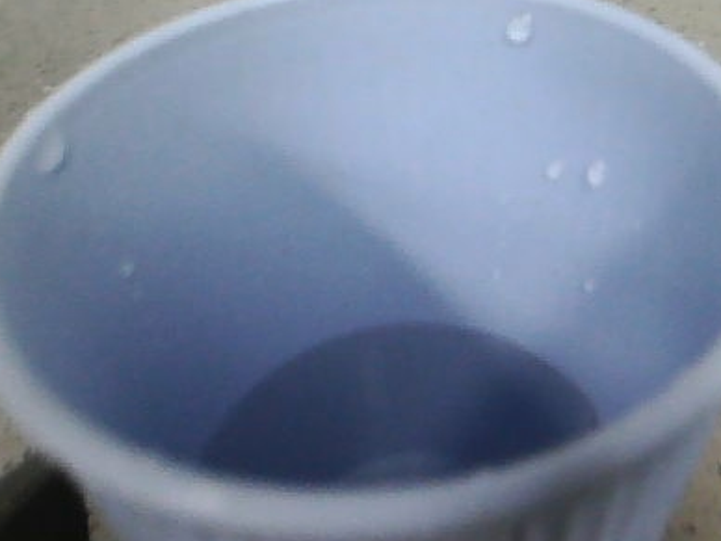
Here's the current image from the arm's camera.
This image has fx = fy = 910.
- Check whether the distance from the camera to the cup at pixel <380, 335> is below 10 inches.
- Yes
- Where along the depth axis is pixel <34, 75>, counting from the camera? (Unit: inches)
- 12.7 inches
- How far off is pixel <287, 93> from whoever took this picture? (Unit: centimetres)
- 13.0 centimetres
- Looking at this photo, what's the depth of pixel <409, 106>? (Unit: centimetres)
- 13.5 centimetres
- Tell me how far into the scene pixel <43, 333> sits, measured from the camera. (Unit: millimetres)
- 94 millimetres
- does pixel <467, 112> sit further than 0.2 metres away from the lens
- No
